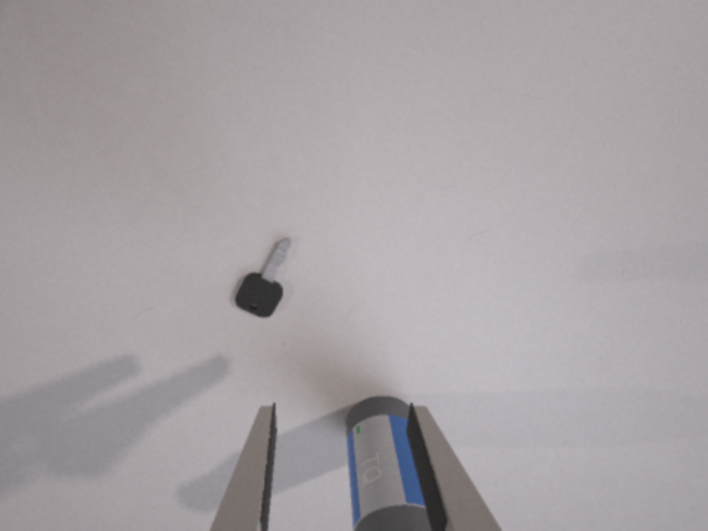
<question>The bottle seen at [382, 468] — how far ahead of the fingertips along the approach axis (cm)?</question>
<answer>Roughly 3 centimetres ahead of the tips.</answer>
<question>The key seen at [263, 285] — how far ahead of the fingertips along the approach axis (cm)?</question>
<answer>Roughly 8 centimetres ahead of the tips.</answer>
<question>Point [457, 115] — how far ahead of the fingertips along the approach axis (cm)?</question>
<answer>Roughly 8 centimetres ahead of the tips.</answer>
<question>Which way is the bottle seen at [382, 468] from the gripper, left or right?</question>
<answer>The answer is right.</answer>
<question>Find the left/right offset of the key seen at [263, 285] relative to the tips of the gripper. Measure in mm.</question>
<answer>34 millimetres left, approximately.</answer>
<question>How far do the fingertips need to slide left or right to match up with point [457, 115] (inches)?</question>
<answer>That's 2 inches right.</answer>
